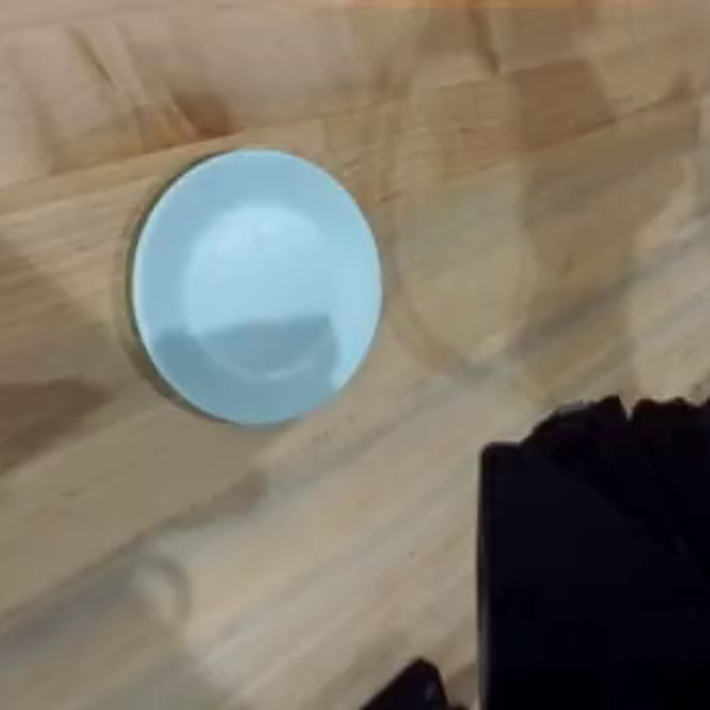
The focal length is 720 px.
Side to side, the width of the light blue plate @ 259,286 is about 11.3 centimeters.
The camera is separated from the light blue plate @ 259,286 by 30.4 centimeters.
